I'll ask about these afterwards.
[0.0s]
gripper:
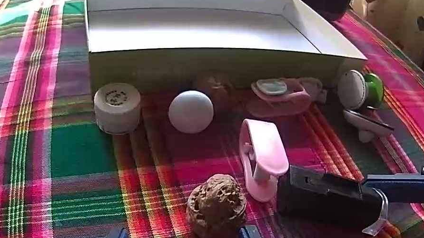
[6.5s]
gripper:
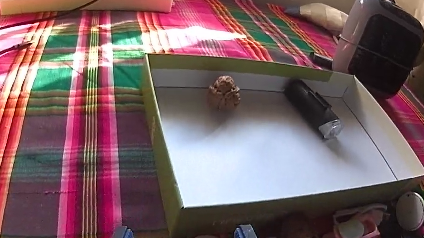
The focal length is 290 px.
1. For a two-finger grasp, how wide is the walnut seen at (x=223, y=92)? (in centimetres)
about 2.6 centimeters
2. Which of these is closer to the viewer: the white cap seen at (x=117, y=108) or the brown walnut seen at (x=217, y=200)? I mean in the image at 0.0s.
the brown walnut
